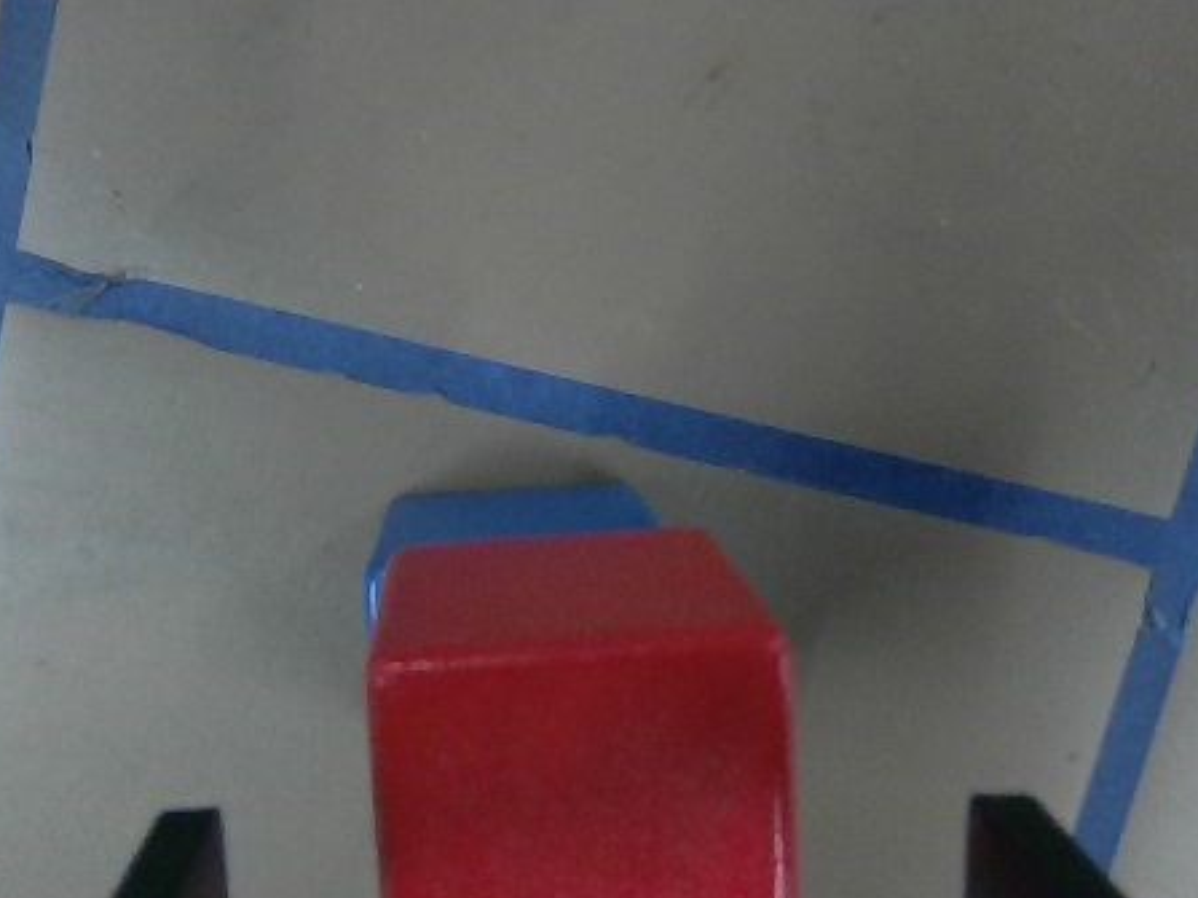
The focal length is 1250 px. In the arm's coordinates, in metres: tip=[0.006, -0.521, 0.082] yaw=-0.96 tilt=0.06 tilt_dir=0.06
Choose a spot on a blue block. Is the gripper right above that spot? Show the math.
Blue block: at (558, 510)
Spot straight below the gripper: (587, 832)
Gap right in the picture: about 0.002 m
Gap up in the picture: about 0.031 m
Picture right, in the arm's axes = (cos(yaw), sin(yaw)) = (cos(-0.96), sin(-0.96)) = (0.574, -0.819)
Picture up, in the arm's axes = (-sin(yaw), cos(yaw)) = (0.819, 0.574)
Move = gap right * picture right + gap up * picture up = 0.002 * (0.574, -0.819) + 0.031 * (0.819, 0.574) = (0.027, 0.016) m
Target = tip + move = (0.006, -0.521) + (0.027, 0.016) = (0.033, -0.505) m
Distance to move = sqrt(0.027^2 + 0.016^2) = 0.031 m
Lined up (within 0.02 m)? 0.031 >= 0.02, so no
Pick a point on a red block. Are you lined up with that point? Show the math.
Red block: at (582, 778)
Spot straight below the gripper: (587, 832)
Gap right in the picture: about -0.002 m
Gap up in the picture: about 0.013 m
Picture right, in the arm's axes = (cos(yaw), sin(yaw)) = (cos(-0.96), sin(-0.96)) = (0.574, -0.819)
Picture up, in the arm's axes = (-sin(yaw), cos(yaw)) = (0.819, 0.574)
Move = gap right * picture right + gap up * picture up = -0.002 * (0.574, -0.819) + 0.013 * (0.819, 0.574) = (0.009, 0.009) m
Target = tip + move = (0.006, -0.521) + (0.009, 0.009) = (0.015, -0.512) m
Distance to move = sqrt(0.009^2 + 0.009^2) = 0.013 m
Lined up (within 0.02 m)? 0.013 < 0.02, so yes
